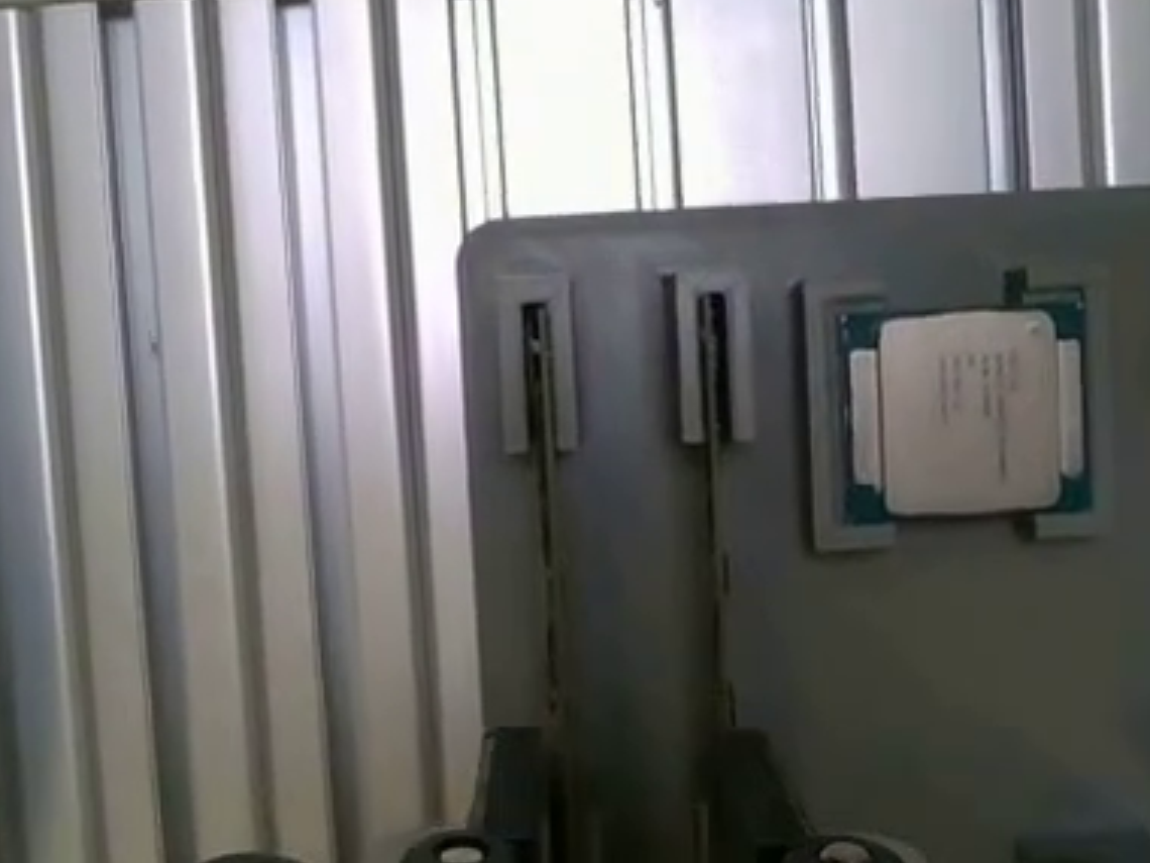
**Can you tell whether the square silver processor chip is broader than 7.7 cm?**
nope

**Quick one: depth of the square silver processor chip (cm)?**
The camera is 24.9 cm from the square silver processor chip.

